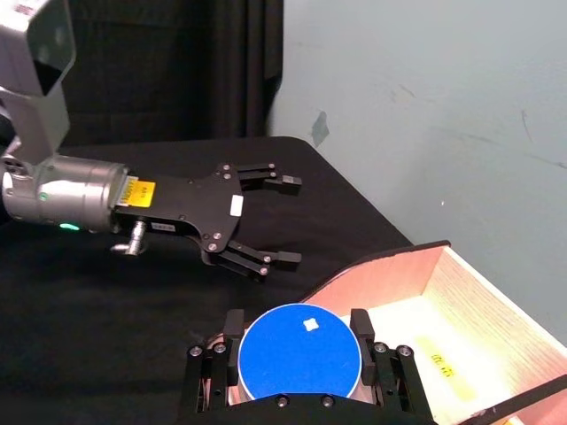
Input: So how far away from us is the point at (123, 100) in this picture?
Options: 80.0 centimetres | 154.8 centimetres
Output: 80.0 centimetres
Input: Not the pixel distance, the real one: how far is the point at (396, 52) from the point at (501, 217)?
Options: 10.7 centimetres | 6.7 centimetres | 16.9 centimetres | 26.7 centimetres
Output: 26.7 centimetres
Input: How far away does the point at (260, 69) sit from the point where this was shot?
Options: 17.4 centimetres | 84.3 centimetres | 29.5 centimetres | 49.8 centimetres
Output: 84.3 centimetres
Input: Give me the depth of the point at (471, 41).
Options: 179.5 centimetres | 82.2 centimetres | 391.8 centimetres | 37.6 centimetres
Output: 37.6 centimetres
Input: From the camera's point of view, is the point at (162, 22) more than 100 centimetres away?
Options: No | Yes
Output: No
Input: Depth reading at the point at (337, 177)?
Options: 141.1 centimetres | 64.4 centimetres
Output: 64.4 centimetres
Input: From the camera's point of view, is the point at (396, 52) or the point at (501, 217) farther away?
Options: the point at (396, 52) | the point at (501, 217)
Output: the point at (396, 52)
